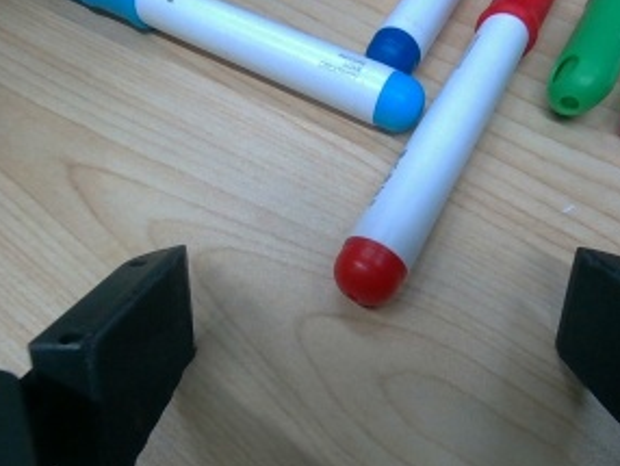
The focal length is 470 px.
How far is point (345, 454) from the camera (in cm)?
9.2
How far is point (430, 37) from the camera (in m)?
0.133
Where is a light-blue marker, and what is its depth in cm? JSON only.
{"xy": [272, 53], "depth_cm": 12.7}
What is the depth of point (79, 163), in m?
0.125
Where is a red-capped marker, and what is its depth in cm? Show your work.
Location: (434, 157)
Opposite edges: (417, 126), (469, 157)
Size in pixels = sqrt((469 - 417)^2 + (157 - 126)^2) = 61 px
Physical size ≈ 1.5 cm
Depth = focal length * physical size / size in pixels = 470 * 1.5 / 61 = 11.6 cm
